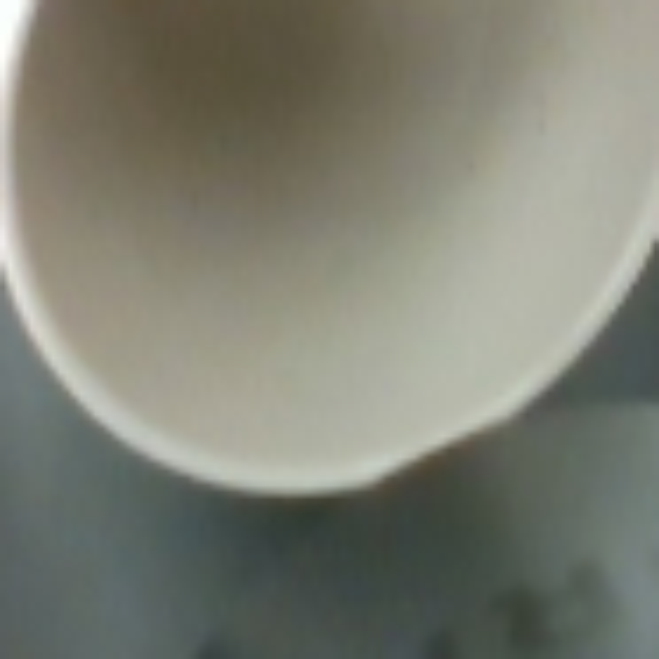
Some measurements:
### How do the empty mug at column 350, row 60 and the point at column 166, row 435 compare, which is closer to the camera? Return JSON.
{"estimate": "point at column 166, row 435"}

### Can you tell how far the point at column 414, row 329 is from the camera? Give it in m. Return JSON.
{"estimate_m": 0.267}

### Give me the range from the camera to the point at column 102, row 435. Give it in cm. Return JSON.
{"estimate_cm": 28.3}

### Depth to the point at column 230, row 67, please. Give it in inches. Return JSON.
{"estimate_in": 11.7}

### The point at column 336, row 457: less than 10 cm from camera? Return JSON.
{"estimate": false}

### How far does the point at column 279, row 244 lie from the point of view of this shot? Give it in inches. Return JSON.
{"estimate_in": 10.9}

